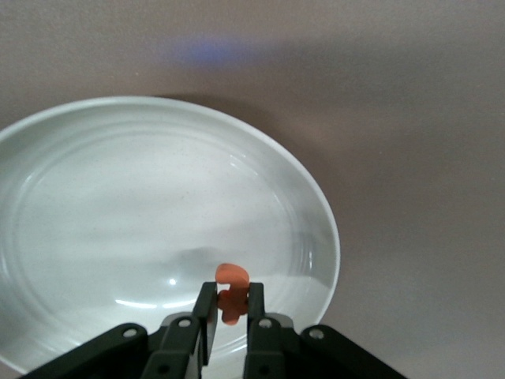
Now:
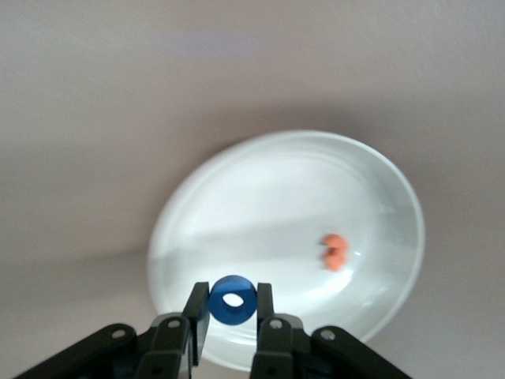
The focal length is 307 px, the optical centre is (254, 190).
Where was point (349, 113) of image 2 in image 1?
[225, 70]
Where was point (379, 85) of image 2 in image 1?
[268, 25]
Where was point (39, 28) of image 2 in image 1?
out of view
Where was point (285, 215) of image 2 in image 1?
[151, 216]
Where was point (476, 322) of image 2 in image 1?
[428, 335]
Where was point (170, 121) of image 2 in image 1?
out of view
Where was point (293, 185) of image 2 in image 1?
[155, 177]
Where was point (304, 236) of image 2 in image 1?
[183, 242]
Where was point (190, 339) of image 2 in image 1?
on the gripper
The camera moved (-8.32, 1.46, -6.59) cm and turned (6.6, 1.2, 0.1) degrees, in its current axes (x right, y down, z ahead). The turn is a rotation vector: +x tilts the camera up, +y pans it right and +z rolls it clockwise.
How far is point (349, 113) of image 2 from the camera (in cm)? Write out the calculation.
Match in image 1: (225, 70)
Lens distortion: small
With the camera's turn undone = (225, 70) rotated by (-6.6, -1.2, -0.1) degrees = (220, 109)
Disparity in x = 220 - 349 = -129 px
Pixels from centre = 220 - 254 = -34 px
Depth = (focal length · move right - pixels from centre · move ahead) / disparity = (307 · (-8.32) - (-34) · (-6.59)) / (-129) = (-2554.24 - 224.06) / (-129) = -2778.3 / (-129) = 21.5 cm
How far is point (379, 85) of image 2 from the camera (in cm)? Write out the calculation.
Match in image 1: (268, 25)
Lens distortion: small
With the camera's turn undone = (268, 25) rotated by (-6.6, -1.2, -0.1) degrees = (261, 68)
Disparity in x = 261 - 379 = -118 px
Pixels from centre = 261 - 254 = 7 px
Depth = (focal length · move right - pixels from centre · move ahead) / disparity = (307 · (-8.32) - 7 · (-6.59)) / (-118) = (-2554.24 - (-46.13)) / (-118) = -2508.11 / (-118) = 21.3 cm
